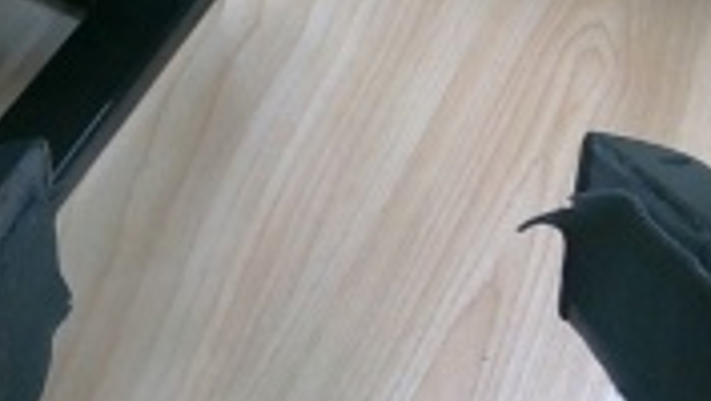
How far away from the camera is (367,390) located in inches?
9.40

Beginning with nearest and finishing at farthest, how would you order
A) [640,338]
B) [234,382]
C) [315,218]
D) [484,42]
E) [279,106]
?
[640,338] < [234,382] < [315,218] < [279,106] < [484,42]

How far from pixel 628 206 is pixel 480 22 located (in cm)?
22.9

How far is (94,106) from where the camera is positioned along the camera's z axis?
0.265 metres

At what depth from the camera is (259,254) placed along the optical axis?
10.08 inches

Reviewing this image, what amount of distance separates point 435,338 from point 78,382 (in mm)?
100

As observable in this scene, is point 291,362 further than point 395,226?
No

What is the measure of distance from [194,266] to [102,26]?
0.300ft

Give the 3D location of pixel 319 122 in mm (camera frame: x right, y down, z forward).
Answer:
(-13, -25, 285)

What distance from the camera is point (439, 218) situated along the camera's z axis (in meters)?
0.272

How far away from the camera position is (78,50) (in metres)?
0.275

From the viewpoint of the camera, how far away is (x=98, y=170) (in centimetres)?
26.4

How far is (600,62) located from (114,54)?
168 mm

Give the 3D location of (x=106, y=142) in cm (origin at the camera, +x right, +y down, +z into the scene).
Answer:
(-7.9, -1.8, 26.8)

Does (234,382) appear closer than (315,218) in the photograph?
Yes

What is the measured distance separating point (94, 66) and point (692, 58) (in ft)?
0.685

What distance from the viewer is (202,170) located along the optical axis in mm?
269

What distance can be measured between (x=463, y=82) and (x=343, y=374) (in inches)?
4.56

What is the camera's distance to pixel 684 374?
90mm

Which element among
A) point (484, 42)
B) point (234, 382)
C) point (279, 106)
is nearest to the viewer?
point (234, 382)

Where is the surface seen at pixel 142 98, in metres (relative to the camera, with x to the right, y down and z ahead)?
(-0.071, -0.034, 0.281)

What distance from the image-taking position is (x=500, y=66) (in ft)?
1.015

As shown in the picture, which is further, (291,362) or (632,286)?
(291,362)
